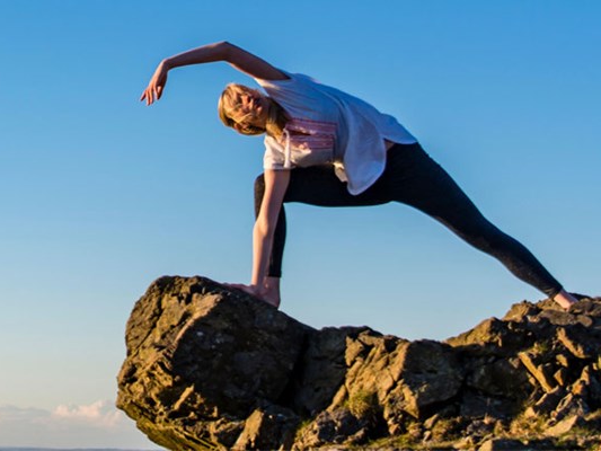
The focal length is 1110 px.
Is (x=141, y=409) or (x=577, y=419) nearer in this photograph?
(x=577, y=419)

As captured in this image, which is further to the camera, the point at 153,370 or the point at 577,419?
the point at 153,370

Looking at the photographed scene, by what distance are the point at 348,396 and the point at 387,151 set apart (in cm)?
224

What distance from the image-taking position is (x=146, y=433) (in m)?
10.4

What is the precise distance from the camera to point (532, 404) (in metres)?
8.11

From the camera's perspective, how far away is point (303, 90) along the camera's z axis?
9306 millimetres

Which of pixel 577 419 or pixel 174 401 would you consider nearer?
pixel 577 419

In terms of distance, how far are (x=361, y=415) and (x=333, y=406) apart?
1.34 feet

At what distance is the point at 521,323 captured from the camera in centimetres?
874

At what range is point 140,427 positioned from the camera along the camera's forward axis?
10302 millimetres

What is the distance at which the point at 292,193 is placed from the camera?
9.72m

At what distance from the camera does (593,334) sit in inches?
339

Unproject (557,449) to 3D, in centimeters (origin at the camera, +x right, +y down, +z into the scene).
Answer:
(173, 151, 743)

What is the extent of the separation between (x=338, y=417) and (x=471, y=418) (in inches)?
40.5

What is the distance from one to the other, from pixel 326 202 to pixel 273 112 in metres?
1.03

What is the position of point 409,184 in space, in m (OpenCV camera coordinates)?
(0.96, -0.36, 9.73)

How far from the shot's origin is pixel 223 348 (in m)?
9.16

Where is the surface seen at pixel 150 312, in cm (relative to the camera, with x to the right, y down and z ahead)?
(-134, 78, 990)

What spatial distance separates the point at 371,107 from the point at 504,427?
3.15m

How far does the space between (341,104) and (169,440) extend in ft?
11.0

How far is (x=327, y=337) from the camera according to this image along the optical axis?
30.7ft
